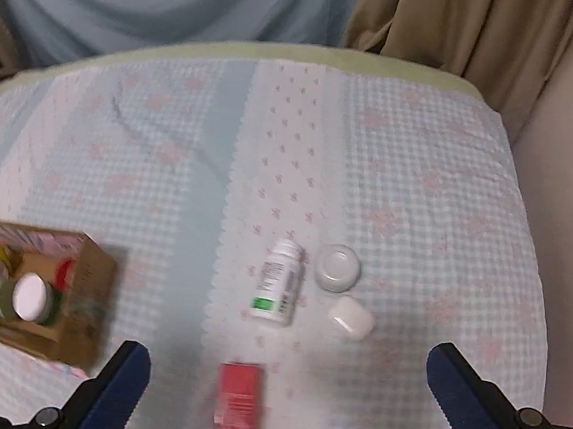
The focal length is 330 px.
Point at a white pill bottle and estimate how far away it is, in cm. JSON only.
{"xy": [278, 282], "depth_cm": 38.9}
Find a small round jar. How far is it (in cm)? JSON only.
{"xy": [337, 267], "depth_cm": 39.9}
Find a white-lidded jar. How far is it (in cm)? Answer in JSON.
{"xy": [31, 296], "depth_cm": 36.4}
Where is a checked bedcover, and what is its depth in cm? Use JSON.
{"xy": [420, 186], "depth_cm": 48.4}
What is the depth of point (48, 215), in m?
0.477
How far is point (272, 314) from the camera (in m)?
0.375
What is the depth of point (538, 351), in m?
0.371
